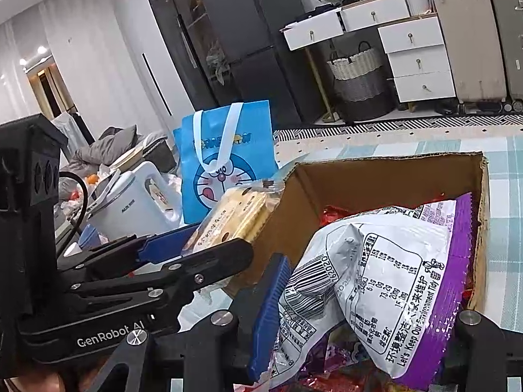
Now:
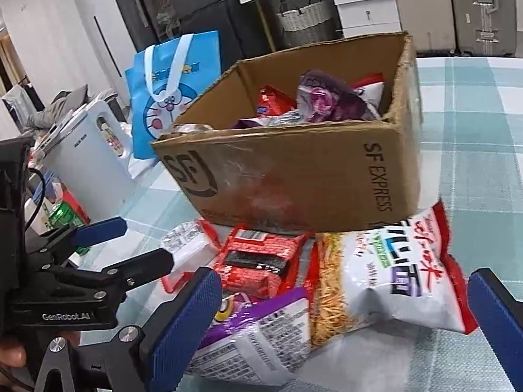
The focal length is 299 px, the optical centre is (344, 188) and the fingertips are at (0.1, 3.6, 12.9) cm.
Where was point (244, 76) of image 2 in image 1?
[306, 185]
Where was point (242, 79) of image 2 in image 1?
[303, 187]
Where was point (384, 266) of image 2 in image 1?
out of view
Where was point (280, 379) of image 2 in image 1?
out of view
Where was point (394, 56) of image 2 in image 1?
[465, 180]
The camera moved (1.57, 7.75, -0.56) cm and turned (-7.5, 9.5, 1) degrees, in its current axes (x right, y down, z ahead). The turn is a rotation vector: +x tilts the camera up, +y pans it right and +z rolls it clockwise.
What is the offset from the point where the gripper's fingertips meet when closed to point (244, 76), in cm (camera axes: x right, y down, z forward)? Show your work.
In image 1: (306, 185)
Lens distortion: too large to triangulate
Depth ≈ 30.8 cm
Right of the camera ≈ -11.3 cm
Down from the camera ≈ -12.6 cm
From the fingertips = (right, down, depth) − fingertips = (-11.3, -12.6, 30.8) − (0.1, 3.6, 12.9) = (-11.4, -16.2, 17.9) cm
Between the fingers? no
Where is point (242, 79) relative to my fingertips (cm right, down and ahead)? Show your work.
In image 1: (303, 187)
Lens distortion: too large to triangulate
Depth ≈ 30.6 cm
Right of the camera ≈ -11.5 cm
Down from the camera ≈ -12.3 cm
From the fingertips = (right, down, depth) − fingertips = (-11.5, -12.3, 30.6) − (0.1, 3.6, 12.9) = (-11.6, -15.9, 17.7) cm
Between the fingers? no
